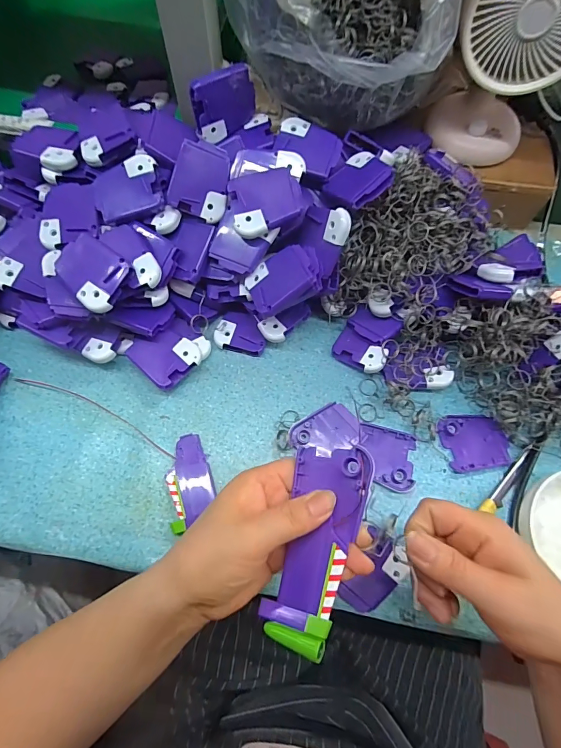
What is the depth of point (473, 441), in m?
0.357
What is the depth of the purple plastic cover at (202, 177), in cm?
34.7
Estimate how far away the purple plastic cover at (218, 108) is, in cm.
35.7
